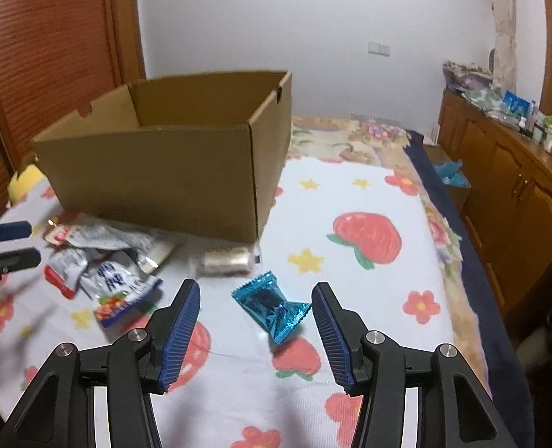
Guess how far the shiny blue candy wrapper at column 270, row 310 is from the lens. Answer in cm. The distance from the camera to the shiny blue candy wrapper at column 270, row 310 is 18.6 cm.
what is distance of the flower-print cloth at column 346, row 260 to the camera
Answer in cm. The flower-print cloth at column 346, row 260 is at a depth of 24.2 cm.
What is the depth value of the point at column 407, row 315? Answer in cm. The point at column 407, row 315 appears at a camera distance of 19.3 cm.
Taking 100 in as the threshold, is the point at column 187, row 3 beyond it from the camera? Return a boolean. false
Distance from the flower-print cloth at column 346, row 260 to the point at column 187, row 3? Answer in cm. As the crow flies, the point at column 187, row 3 to the flower-print cloth at column 346, row 260 is 226.9 cm.
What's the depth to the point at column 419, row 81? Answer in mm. In this image, the depth of the point at column 419, row 81 is roughly 1591 mm.
